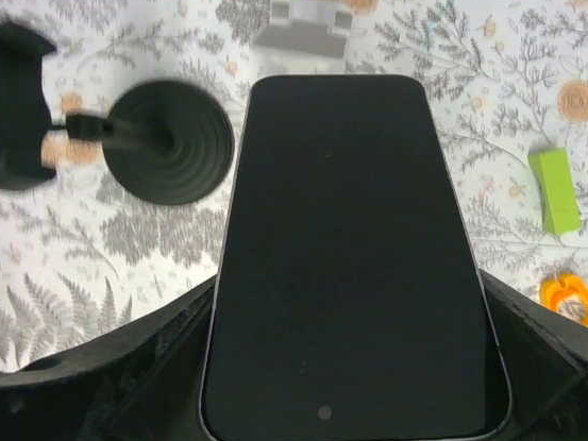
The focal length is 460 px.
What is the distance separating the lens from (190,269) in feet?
1.446

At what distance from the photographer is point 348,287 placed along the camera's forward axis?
11.7cm

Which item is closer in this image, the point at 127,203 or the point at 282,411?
the point at 282,411

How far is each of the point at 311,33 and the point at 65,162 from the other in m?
0.251

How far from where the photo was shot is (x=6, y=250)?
1.483ft

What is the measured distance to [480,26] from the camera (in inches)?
15.70

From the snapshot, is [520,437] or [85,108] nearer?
[520,437]

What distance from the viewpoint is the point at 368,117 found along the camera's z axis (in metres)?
0.165

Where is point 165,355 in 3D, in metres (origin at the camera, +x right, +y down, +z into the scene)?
(-0.024, 0.026, 0.093)

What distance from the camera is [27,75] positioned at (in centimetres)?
24.0

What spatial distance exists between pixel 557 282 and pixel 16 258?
0.501 metres

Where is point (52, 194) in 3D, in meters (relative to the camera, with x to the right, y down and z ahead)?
(-0.215, -0.023, 0.444)

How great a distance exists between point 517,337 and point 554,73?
0.394 metres

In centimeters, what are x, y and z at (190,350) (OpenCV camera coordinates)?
(-2.2, 2.9, 10.5)

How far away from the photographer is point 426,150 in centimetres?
14.9

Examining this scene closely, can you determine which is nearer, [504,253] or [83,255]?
[504,253]

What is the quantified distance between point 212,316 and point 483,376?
0.065 metres

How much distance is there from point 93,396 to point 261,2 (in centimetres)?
40.7

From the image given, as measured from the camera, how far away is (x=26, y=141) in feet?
0.746

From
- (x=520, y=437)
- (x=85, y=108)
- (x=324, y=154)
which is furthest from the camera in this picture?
(x=85, y=108)

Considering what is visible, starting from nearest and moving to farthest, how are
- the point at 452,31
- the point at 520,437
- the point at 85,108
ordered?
1. the point at 520,437
2. the point at 452,31
3. the point at 85,108

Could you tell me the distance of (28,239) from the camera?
44.9cm

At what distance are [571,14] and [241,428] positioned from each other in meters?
0.459
